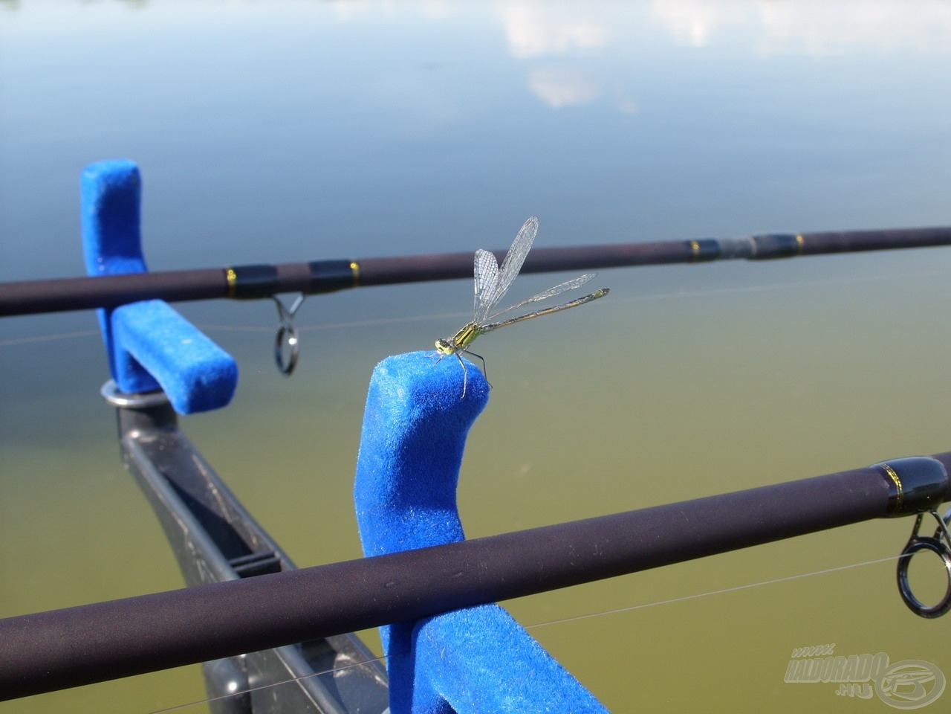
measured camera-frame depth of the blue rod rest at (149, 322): 15.8 inches.
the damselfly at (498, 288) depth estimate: 10.6 inches.
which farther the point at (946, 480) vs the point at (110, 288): The point at (110, 288).
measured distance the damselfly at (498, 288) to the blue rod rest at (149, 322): 6.4 inches.
